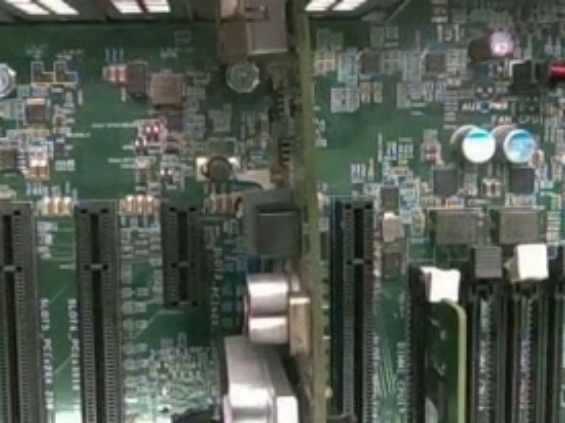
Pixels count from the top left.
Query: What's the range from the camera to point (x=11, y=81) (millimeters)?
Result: 189 millimeters
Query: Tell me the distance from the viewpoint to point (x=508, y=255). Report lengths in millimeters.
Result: 190 millimeters
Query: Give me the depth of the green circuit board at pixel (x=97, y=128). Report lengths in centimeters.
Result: 19.2 centimeters
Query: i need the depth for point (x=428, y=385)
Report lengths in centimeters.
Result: 20.1 centimeters
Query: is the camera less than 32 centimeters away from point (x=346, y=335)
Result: yes
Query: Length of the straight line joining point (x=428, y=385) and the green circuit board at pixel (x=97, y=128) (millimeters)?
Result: 101 millimeters
